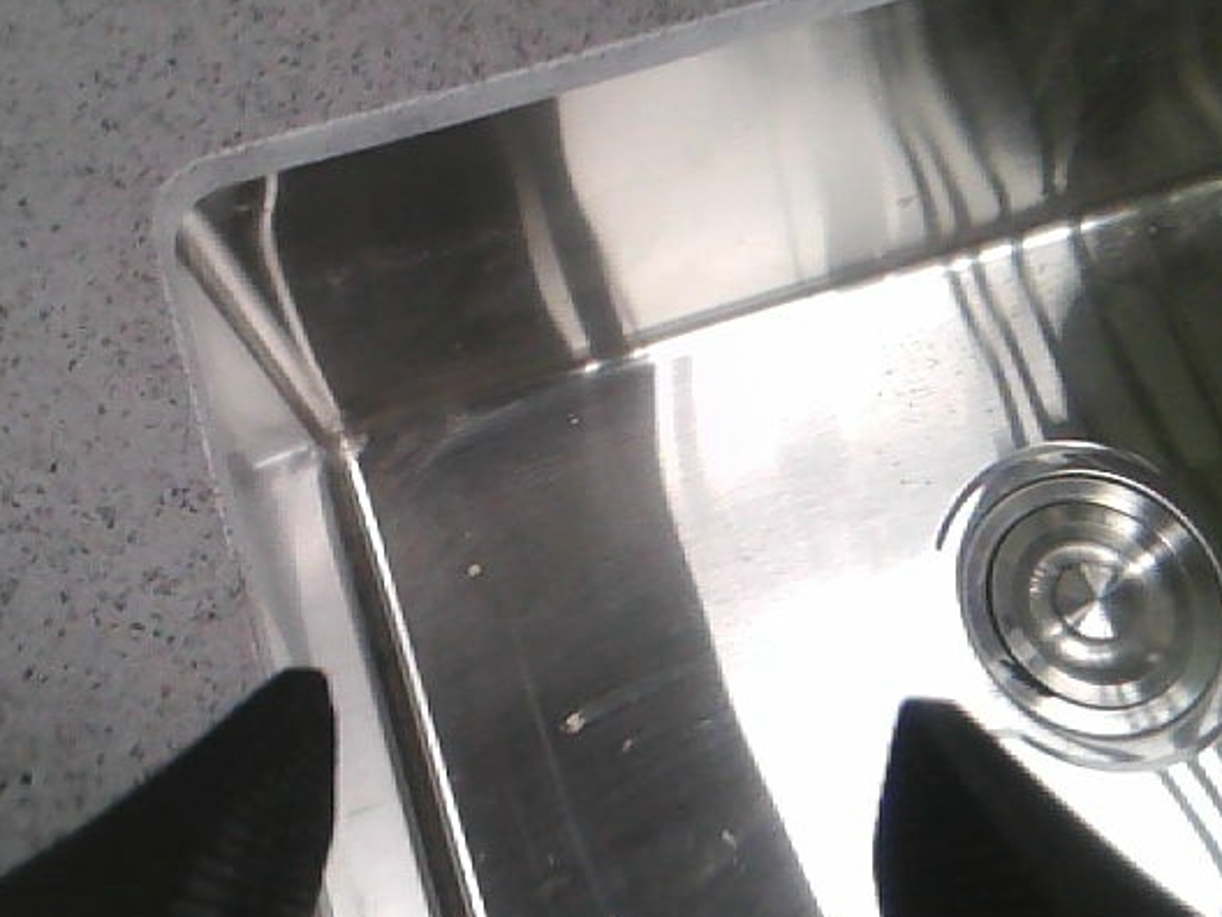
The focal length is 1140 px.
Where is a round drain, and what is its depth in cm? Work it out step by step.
Position in the image: (1095, 605)
Edge pixels: (1020, 453), (1173, 760)
Size in pixels = sqrt((1173 - 1020)^2 + (760 - 453)^2) = 343 px
Physical size: about 13.1 cm
Distance from the camera = focal length * physical size / size in pixels = 1140 * 13.1 / 343 = 43.5 cm
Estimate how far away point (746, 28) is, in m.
0.31
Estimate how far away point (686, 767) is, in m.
0.43
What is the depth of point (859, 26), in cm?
32.1
